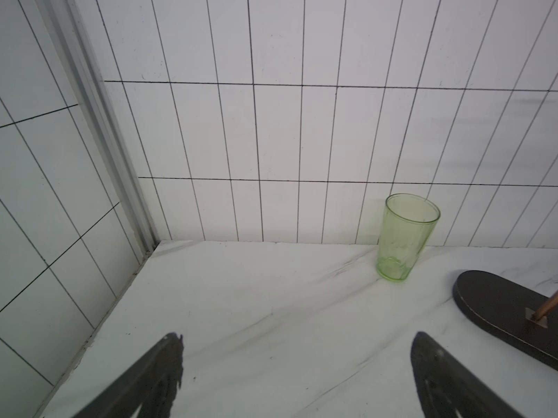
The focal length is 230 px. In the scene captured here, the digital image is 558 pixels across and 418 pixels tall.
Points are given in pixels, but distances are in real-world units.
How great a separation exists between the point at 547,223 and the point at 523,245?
5.9 centimetres

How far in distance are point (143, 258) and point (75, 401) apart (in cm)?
27.5

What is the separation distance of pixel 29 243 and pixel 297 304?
36.8 centimetres

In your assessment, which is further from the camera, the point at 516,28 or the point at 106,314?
the point at 106,314

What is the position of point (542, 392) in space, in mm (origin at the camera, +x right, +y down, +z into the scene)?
(325, 213, 274)

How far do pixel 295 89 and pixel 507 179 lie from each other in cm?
43.3

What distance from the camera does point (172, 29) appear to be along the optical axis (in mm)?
349

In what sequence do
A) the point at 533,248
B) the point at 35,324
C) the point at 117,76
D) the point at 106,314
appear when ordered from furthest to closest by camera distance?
the point at 533,248
the point at 106,314
the point at 117,76
the point at 35,324

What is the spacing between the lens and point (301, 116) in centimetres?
40.1

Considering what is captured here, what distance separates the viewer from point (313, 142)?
0.423 metres

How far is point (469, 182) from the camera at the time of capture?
439mm

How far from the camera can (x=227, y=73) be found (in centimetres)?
37.5

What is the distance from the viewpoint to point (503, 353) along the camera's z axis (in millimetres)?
312

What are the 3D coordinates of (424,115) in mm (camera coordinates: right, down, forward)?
(247, -148, 388)

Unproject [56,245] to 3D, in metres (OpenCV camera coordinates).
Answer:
(-0.314, 0.048, 0.344)

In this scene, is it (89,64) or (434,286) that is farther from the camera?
(434,286)

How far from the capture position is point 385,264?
41.2cm

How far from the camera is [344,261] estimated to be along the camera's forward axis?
0.452 meters

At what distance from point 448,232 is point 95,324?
0.694 m

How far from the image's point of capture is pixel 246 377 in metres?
0.298

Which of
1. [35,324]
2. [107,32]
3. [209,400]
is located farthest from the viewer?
[107,32]

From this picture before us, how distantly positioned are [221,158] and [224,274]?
0.663 feet

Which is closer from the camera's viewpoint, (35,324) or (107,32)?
(35,324)
